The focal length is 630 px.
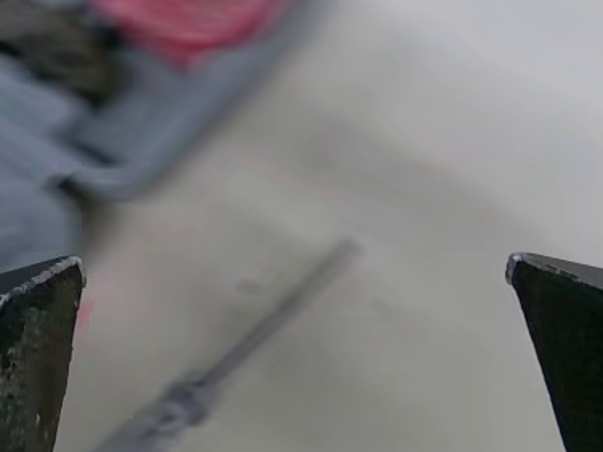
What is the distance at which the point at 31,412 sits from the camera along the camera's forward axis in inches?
2.89

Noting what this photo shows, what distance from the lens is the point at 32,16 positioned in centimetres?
19.7

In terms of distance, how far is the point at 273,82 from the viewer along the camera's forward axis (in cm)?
21.2

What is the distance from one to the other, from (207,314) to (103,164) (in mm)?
53

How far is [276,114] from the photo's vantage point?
8.15 inches

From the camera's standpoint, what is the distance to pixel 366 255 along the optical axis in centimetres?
18.6

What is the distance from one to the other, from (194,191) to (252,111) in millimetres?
35

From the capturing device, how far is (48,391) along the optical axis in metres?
0.081

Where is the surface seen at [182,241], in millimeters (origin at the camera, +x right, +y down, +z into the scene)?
(-36, 5, 184)

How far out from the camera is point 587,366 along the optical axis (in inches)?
3.27

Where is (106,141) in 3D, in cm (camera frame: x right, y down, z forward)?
(-5.9, -2.5, 18.4)

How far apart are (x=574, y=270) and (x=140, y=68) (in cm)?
15.2

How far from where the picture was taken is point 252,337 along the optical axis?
6.80 inches

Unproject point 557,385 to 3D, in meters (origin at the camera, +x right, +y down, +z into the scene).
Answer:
(0.036, 0.023, 0.092)

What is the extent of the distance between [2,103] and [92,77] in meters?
0.028

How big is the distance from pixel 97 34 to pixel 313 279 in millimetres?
106

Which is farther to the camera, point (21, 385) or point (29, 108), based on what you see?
point (29, 108)

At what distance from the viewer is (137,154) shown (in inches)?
7.10

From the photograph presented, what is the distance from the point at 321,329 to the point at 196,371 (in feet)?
0.119
